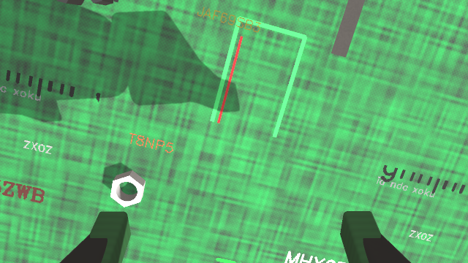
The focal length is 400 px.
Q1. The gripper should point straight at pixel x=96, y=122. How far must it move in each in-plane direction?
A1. You'd go 59 millimeters to the left and 7 millimeters up.

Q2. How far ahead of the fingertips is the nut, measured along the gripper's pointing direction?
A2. About 41 millimeters.

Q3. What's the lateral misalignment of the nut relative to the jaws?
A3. About 48 millimeters to the left.

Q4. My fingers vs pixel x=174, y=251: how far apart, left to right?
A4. Roughly 29 millimeters to the left.

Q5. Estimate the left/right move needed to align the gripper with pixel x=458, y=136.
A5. My estimate is 100 millimeters to the right.

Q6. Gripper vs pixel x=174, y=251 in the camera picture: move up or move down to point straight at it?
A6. Down, in its own frame.

